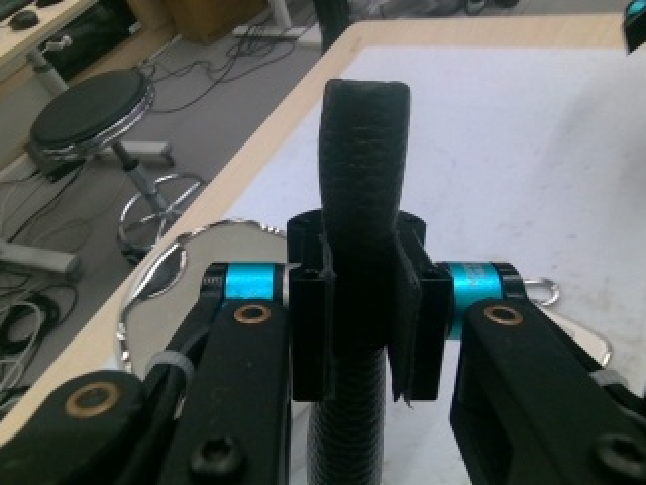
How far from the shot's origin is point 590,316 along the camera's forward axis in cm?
29.5

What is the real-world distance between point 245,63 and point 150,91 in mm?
1259

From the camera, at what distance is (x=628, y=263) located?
312mm

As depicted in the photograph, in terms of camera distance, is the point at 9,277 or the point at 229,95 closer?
the point at 9,277

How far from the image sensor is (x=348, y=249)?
9.6 cm

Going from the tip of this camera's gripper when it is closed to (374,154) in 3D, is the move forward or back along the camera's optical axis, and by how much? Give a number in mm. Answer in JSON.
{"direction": "back", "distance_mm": 23}

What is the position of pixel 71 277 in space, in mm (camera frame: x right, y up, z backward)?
(-849, -119, -1456)

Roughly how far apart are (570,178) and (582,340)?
0.156 metres

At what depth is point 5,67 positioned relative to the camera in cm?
115.6

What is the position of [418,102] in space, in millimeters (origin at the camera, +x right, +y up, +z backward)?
(109, 159, -499)

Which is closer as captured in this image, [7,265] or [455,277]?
[455,277]

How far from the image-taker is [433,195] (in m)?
0.401

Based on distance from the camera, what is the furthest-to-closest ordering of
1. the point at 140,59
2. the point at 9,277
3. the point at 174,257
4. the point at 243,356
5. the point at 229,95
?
1. the point at 140,59
2. the point at 229,95
3. the point at 9,277
4. the point at 174,257
5. the point at 243,356

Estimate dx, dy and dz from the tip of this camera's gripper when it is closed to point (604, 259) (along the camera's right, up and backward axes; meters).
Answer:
(0.196, -0.005, -0.204)

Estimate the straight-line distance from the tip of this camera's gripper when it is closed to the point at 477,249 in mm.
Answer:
265

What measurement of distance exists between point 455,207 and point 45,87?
1804 mm

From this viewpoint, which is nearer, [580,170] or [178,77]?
[580,170]

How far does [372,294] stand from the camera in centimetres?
9.8

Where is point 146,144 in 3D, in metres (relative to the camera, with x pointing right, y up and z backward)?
(-0.721, 0.400, -1.768)

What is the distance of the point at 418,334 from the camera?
82 millimetres

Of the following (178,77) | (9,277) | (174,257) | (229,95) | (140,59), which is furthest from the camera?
(140,59)

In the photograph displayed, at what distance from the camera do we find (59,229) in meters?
1.663

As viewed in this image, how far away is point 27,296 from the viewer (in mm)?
1442

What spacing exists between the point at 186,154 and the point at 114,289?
66.6 centimetres

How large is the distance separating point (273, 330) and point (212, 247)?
23.3cm

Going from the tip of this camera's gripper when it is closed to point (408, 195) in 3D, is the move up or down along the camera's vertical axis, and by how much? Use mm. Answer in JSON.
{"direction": "up", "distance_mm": 51}

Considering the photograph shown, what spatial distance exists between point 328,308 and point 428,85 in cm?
49.1
